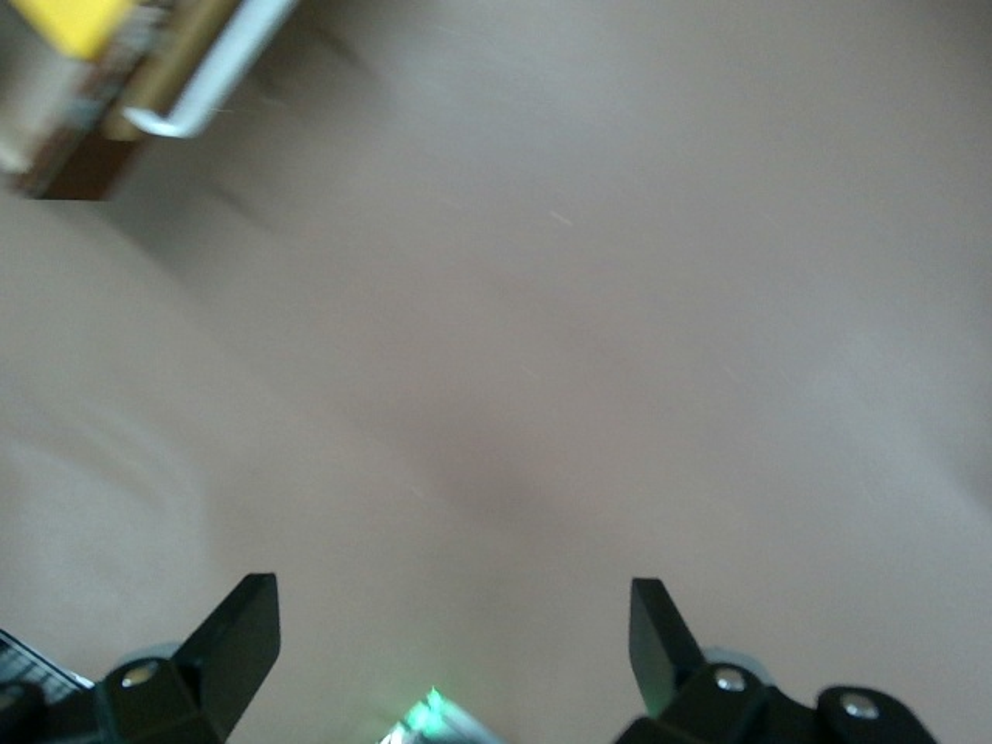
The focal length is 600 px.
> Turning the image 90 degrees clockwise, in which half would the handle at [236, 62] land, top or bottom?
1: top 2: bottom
1
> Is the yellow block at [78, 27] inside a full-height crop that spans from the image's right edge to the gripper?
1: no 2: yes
1
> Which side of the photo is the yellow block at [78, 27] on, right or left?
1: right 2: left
2
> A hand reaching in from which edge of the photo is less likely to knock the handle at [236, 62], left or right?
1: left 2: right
2
